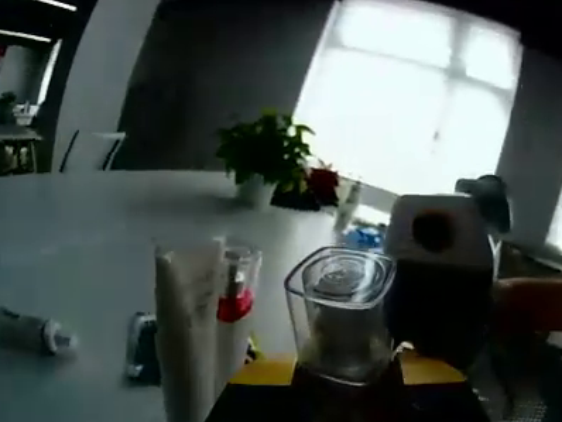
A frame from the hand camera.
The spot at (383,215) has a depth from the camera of 1.58 metres.
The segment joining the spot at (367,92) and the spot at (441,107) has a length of 0.62 metres.
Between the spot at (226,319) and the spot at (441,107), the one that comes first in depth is the spot at (226,319).
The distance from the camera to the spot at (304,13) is 2.31 metres.
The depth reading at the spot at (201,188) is 1.18 metres.
